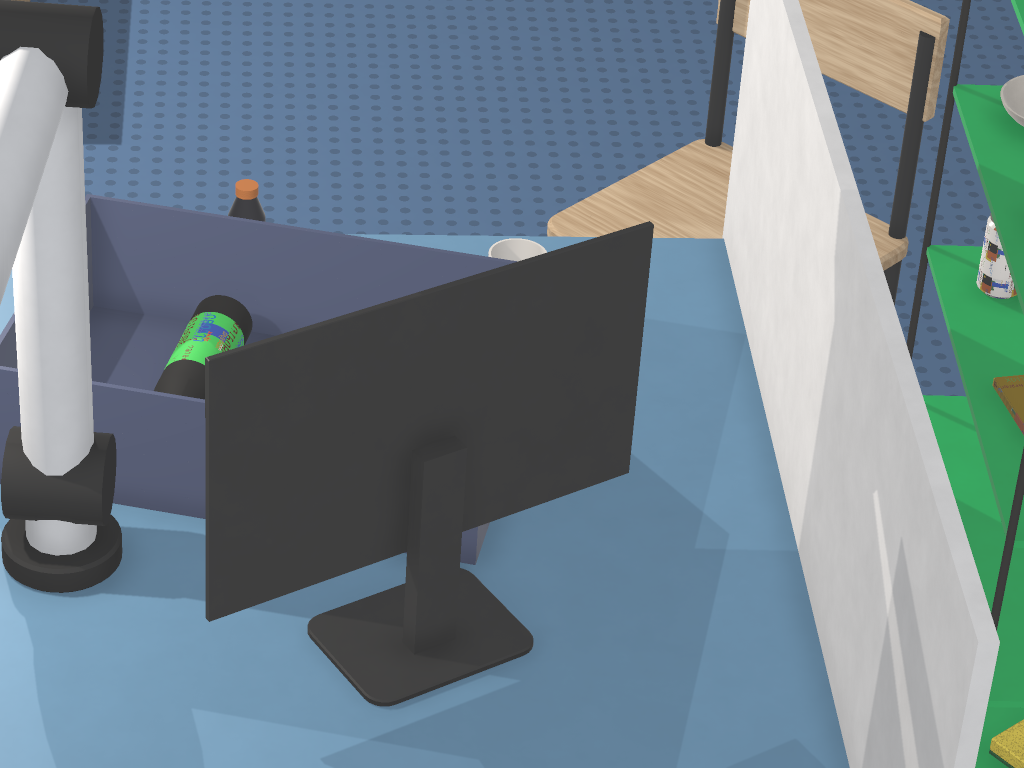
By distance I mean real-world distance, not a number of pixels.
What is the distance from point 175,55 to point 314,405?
301.6 centimetres

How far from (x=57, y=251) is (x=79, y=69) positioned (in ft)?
0.78

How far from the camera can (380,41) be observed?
19.965 feet

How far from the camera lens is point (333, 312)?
12.527 feet

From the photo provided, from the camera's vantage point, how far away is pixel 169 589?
11.241 feet

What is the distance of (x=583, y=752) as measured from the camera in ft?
10.63

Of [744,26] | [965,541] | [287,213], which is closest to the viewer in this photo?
[965,541]

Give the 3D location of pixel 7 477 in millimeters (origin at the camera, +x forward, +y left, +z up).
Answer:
(3343, 567, -105)

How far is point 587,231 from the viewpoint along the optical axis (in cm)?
466.7

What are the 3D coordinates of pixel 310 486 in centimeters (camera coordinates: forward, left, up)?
(314.8, 21.3, -10.9)

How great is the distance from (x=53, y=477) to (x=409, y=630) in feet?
1.43

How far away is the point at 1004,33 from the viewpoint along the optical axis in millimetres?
6274

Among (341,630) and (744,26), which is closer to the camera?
(341,630)

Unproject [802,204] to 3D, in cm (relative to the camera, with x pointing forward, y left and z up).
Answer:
(354.4, -34.6, 21.4)

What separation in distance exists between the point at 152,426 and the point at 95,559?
0.17 metres

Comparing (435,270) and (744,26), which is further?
(744,26)

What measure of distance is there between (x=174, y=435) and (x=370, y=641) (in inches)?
13.78

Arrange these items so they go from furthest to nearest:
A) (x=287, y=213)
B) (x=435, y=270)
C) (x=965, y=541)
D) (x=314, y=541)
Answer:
(x=287, y=213) → (x=435, y=270) → (x=314, y=541) → (x=965, y=541)

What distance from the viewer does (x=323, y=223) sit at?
216.63 inches

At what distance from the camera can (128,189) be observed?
18.241ft

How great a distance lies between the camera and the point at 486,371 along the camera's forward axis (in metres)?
3.21

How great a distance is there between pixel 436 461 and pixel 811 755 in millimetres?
526

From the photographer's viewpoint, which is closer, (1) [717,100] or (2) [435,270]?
(2) [435,270]
